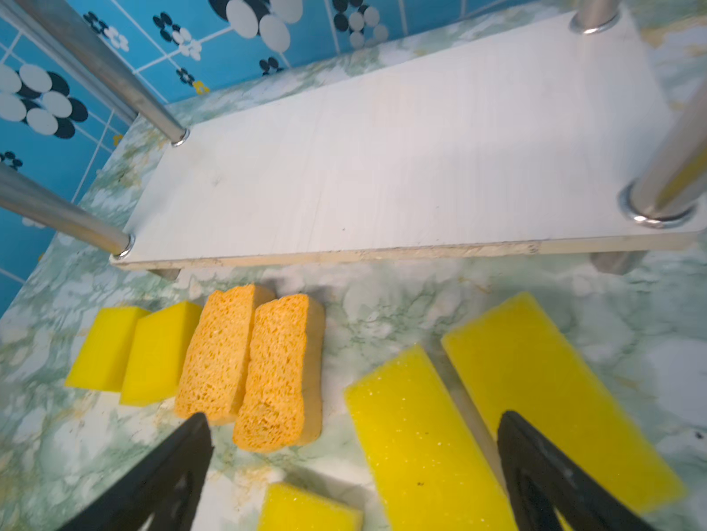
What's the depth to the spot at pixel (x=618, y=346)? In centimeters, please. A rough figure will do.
The spot at pixel (x=618, y=346) sits about 19 centimeters away.

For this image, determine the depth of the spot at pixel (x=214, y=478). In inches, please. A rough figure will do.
It's roughly 10 inches from the lens.

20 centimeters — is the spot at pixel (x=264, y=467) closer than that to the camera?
no

